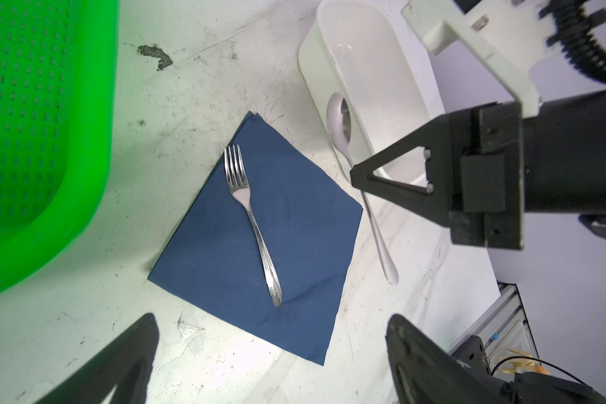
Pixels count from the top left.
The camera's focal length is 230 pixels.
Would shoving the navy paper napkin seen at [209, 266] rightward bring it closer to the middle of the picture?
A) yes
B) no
A) yes

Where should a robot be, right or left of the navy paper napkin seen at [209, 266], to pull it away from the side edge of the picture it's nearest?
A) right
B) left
A) right

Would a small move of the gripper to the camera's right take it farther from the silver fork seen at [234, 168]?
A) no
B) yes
B) yes

